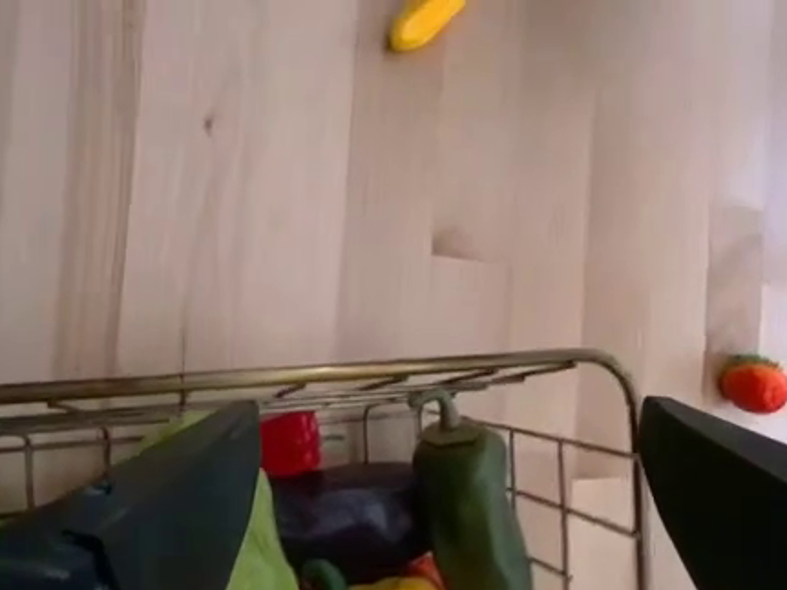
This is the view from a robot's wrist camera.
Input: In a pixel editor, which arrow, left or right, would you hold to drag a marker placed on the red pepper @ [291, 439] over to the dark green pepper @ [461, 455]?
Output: Right
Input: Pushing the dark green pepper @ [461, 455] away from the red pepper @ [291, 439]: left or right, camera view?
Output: Right
